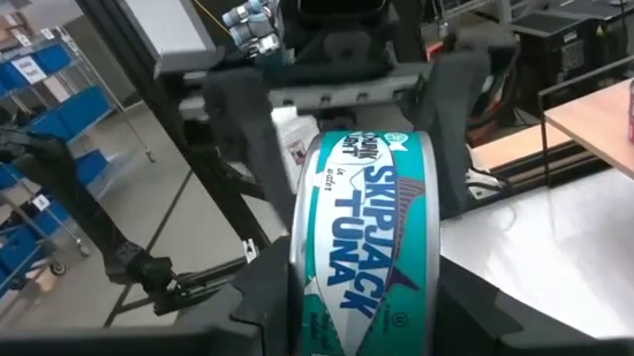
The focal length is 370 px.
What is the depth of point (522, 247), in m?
0.561
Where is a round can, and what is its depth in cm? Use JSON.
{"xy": [367, 216], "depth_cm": 8.3}
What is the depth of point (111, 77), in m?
4.591
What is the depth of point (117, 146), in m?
4.879
